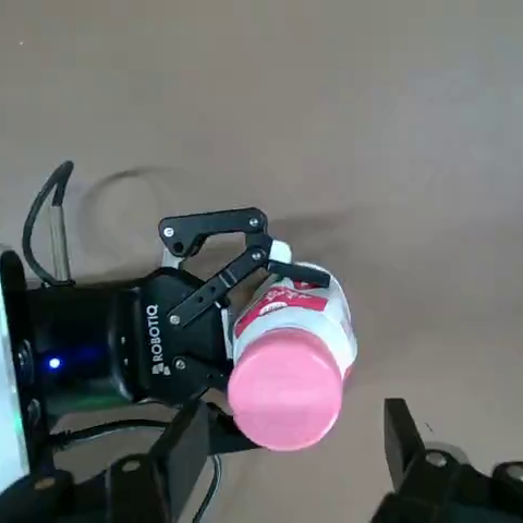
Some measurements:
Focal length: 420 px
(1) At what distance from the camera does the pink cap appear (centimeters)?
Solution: 14.1 cm
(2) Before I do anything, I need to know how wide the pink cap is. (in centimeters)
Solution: 3.8 cm
